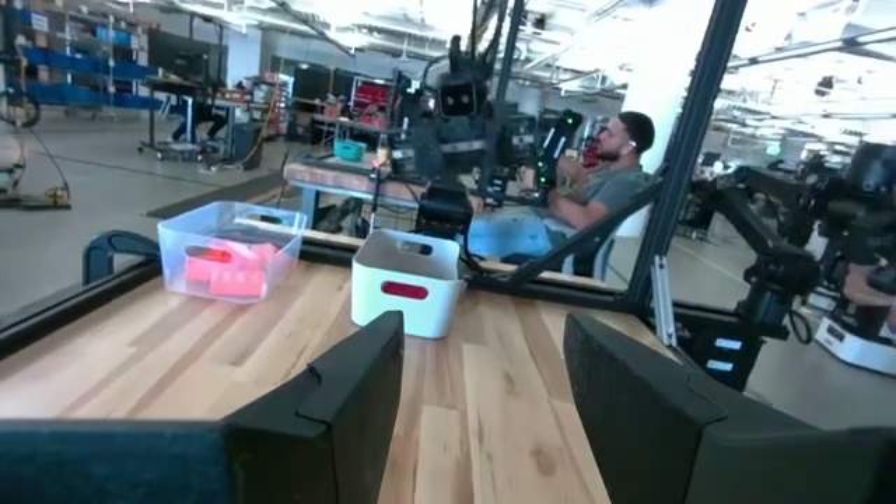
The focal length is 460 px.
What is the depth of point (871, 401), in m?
2.633
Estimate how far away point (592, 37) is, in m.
4.133
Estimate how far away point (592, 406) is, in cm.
9.1
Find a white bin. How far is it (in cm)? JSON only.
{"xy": [417, 256], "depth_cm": 73.1}
